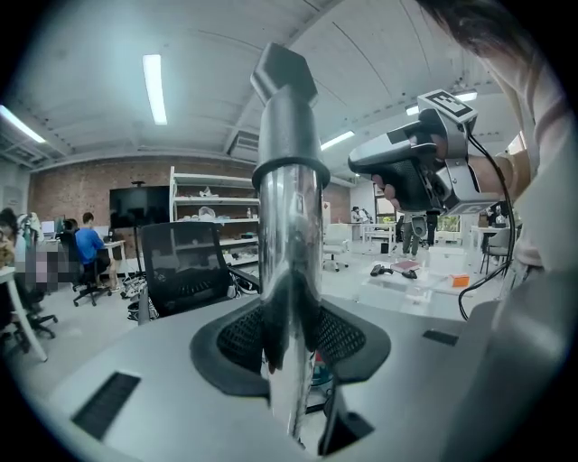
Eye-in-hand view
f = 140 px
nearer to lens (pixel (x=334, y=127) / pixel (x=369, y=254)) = pixel (x=334, y=127)
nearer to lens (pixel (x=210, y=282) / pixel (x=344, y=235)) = pixel (x=210, y=282)
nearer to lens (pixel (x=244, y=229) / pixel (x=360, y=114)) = pixel (x=360, y=114)
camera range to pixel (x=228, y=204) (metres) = 3.17
